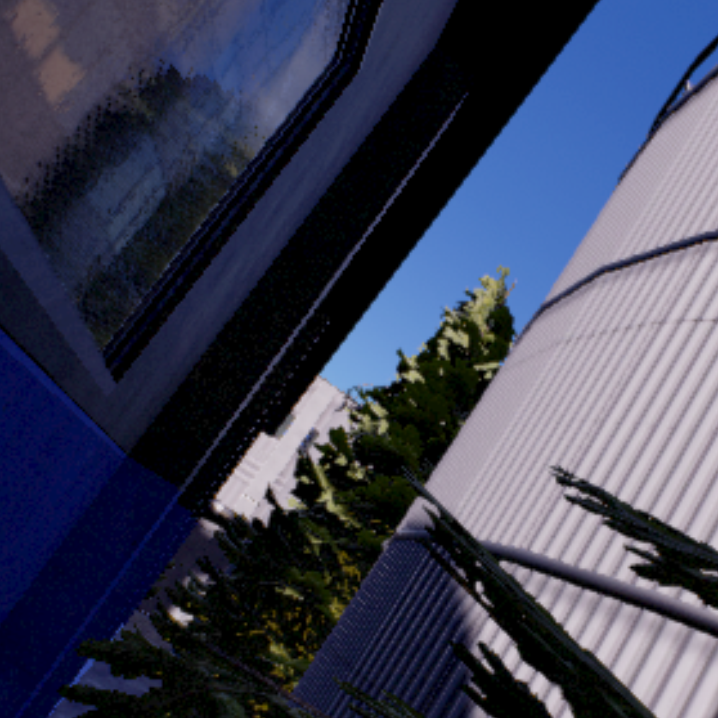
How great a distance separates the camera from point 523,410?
7443mm

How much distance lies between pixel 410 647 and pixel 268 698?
525 cm

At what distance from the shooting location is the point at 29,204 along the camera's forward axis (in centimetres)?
290

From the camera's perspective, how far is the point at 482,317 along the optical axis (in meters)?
23.7

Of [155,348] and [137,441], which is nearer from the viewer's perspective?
[155,348]

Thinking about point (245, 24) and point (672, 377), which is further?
point (672, 377)

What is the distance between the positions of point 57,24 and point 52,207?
808 millimetres

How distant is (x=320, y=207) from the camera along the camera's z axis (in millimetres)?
8220

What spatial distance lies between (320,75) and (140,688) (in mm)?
23696

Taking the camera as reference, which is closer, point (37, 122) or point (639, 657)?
point (37, 122)

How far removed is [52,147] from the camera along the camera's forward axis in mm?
2797

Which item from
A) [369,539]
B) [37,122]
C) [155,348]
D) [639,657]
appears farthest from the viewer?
[369,539]

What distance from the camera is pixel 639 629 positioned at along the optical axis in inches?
177

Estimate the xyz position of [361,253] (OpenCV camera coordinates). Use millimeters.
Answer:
(168, -1659, 14387)

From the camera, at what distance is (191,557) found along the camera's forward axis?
142 ft

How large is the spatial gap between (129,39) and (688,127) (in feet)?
24.5

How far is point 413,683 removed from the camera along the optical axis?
5.86 meters

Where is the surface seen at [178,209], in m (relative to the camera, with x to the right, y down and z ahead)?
(-0.84, -0.70, 4.52)

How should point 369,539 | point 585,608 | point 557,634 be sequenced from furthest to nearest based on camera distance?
point 369,539
point 585,608
point 557,634

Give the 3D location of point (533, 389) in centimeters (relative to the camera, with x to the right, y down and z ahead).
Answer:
(166, 30, 756)

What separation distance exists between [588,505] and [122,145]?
7.05 feet

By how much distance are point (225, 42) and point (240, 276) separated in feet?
10.8

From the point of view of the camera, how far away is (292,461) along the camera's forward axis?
148ft
